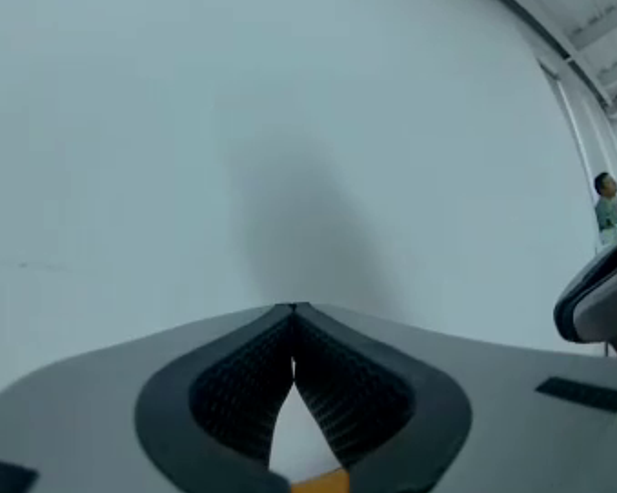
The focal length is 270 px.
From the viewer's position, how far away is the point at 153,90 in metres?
0.342

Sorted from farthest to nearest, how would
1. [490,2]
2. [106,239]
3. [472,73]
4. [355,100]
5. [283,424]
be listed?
1. [490,2]
2. [472,73]
3. [355,100]
4. [283,424]
5. [106,239]

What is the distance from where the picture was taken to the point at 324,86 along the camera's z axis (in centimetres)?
47.8

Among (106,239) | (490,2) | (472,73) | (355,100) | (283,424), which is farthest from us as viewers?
(490,2)

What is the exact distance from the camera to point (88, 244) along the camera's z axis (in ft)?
1.002

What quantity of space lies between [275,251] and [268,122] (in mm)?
216

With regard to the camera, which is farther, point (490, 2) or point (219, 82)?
point (490, 2)

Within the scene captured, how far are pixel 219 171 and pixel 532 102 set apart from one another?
55.58 inches

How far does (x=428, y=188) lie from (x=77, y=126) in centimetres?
65.8

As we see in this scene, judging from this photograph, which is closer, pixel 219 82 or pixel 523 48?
pixel 219 82

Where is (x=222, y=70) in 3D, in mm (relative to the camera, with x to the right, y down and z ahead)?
(-149, -298, 391)

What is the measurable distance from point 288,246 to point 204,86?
0.979 feet

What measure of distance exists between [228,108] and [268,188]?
0.151 m

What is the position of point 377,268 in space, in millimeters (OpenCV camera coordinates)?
(121, 41, 491)

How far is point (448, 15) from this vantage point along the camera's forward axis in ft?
2.447

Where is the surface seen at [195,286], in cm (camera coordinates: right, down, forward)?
(-15.2, 5.9, 36.6)

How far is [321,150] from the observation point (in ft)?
1.518

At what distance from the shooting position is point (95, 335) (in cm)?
30.6

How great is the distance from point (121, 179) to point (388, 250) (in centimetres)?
45.3

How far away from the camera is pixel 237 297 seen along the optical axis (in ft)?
1.275

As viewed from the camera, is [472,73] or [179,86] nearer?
[179,86]

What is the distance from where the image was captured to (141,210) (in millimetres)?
337

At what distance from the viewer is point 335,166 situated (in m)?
0.472
